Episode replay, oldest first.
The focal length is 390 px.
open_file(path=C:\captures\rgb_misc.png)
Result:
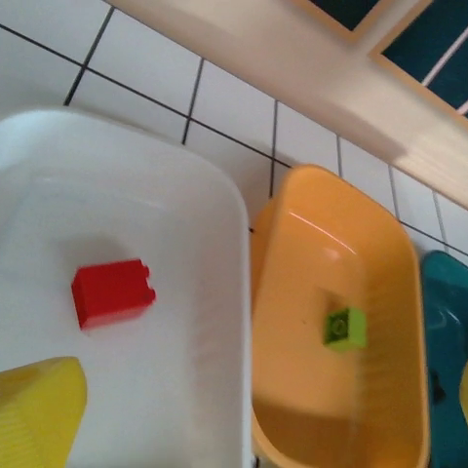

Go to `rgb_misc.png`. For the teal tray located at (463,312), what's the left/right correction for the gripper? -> 23.6 cm right
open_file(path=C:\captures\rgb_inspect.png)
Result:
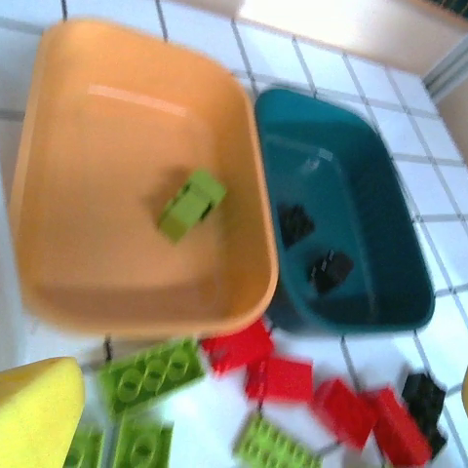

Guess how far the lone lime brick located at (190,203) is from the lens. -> ~30.0 cm
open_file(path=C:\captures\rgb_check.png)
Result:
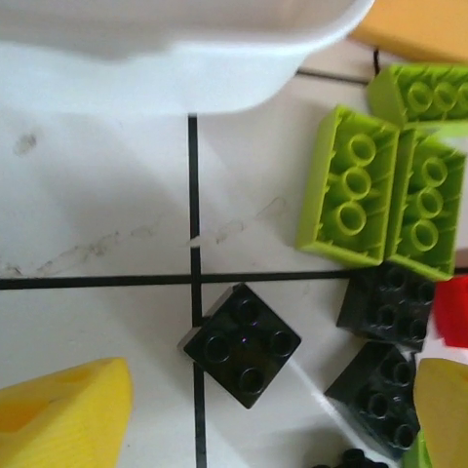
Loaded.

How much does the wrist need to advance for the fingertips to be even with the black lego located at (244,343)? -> ~3.5 cm
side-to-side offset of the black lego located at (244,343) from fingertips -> 0.9 cm left
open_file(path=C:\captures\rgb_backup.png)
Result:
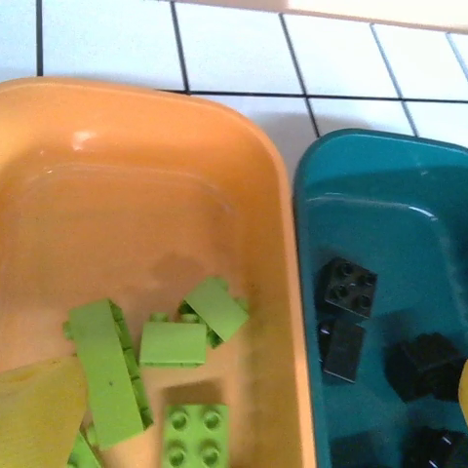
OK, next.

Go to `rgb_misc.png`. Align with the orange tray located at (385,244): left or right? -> Right
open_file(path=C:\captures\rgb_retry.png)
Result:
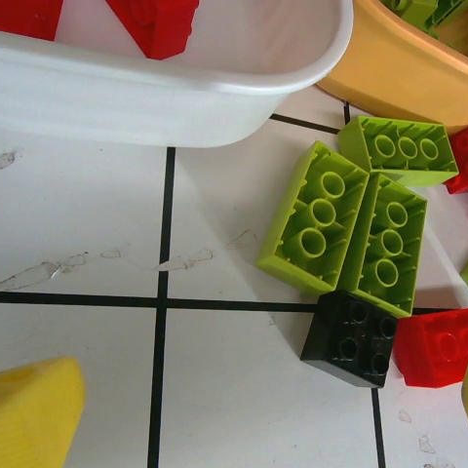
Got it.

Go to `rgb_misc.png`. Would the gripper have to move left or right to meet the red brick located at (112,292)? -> Left
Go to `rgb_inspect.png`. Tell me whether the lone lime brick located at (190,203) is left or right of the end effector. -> Left
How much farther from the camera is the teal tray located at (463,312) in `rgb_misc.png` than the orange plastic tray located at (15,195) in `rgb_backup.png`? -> 24.9 cm
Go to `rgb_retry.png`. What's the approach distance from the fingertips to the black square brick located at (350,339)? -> ~5.3 cm
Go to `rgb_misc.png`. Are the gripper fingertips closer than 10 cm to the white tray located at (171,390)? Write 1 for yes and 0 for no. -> 0
